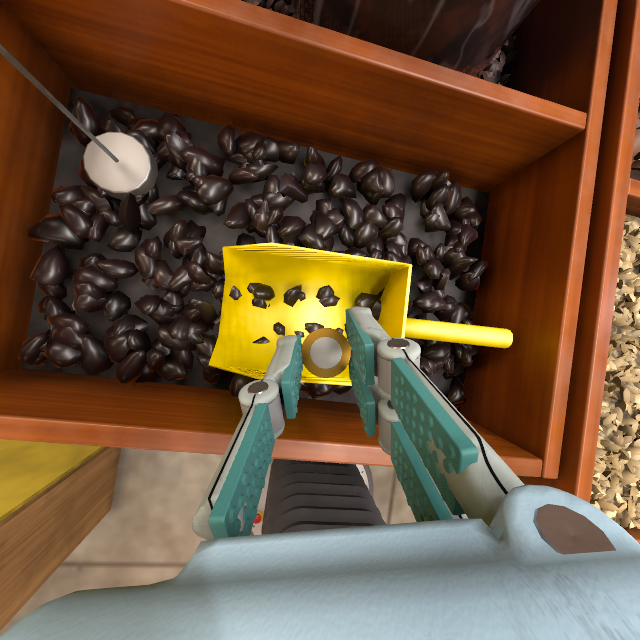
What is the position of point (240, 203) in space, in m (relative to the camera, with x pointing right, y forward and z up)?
(-0.074, 0.235, 0.109)

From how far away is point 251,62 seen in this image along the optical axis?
0.604 ft

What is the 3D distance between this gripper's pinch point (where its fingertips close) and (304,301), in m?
0.121

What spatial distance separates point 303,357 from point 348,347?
0.084 feet

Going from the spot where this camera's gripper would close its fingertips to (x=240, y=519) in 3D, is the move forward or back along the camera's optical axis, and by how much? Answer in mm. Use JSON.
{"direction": "back", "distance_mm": 70}

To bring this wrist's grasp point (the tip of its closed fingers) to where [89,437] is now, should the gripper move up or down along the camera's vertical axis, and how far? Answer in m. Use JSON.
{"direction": "down", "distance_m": 0.047}

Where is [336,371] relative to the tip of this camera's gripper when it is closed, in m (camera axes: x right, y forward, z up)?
(0.006, 0.010, -0.007)

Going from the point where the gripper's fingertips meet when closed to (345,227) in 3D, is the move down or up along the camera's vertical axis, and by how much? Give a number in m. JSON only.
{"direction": "up", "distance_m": 0.114}

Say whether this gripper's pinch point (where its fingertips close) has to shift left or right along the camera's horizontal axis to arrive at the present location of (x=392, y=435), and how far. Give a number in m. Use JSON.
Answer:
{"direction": "right", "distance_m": 0.023}

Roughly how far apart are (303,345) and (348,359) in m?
0.026

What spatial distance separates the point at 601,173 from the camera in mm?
197

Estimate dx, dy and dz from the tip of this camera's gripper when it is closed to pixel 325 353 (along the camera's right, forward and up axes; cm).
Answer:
(0.0, 1.1, 0.3)

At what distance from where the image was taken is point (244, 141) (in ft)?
0.763

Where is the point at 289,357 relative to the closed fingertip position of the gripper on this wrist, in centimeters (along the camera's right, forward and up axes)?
(-1.7, -1.3, 0.4)

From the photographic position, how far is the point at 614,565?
0.092ft

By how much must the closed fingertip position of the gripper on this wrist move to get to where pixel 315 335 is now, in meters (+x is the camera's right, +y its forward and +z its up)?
(-0.006, 0.012, 0.013)

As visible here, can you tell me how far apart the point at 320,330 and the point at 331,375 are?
26 mm

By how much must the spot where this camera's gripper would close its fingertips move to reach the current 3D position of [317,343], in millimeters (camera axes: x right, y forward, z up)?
(-5, 12, 8)

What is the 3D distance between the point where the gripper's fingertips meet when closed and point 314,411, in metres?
0.111

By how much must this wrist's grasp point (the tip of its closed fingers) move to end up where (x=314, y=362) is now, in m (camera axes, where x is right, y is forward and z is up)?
(-0.006, 0.011, -0.002)
